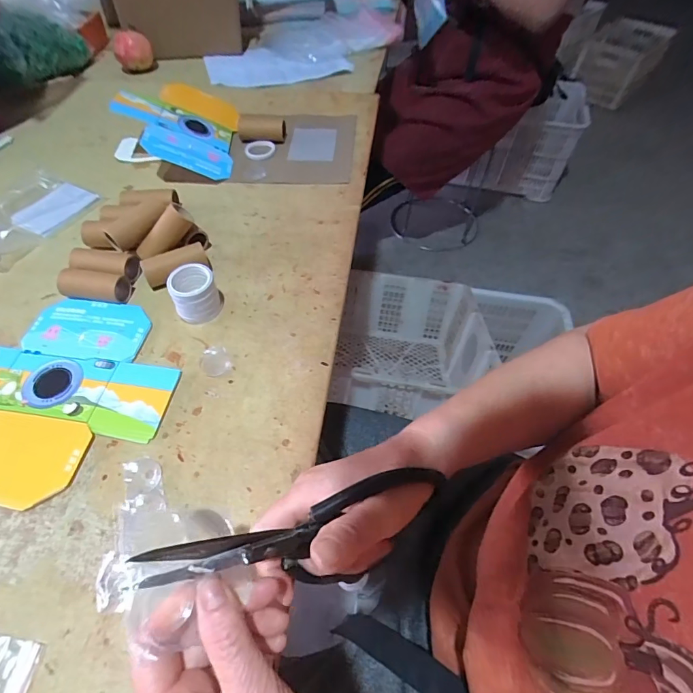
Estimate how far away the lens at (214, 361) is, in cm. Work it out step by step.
Edges: (200, 364), (232, 364)
Actual size ≈ 3.2 cm
Size in pixels = 232 - 200 = 32 px
Focal length ≈ 410 px
Distance = focal length × actual size / size in pixels = 410 × 3.2 / 32 = 41.0 cm
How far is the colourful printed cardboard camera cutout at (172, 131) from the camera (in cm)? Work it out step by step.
Edges: (111, 110), (230, 157)
Actual size ≈ 19.8 cm
Size in pixels = √((230 - 111)² + (157 - 110)²) = 128 px
Distance = focal length × actual size / size in pixels = 410 × 19.8 / 128 = 63.4 cm
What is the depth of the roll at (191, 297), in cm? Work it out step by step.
Edges: (184, 264), (205, 323)
Actual size ≈ 6.7 cm
Size in pixels = √((205 - 184)² + (323 - 264)²) = 63 px
Distance = focal length × actual size / size in pixels = 410 × 6.7 / 63 = 43.6 cm
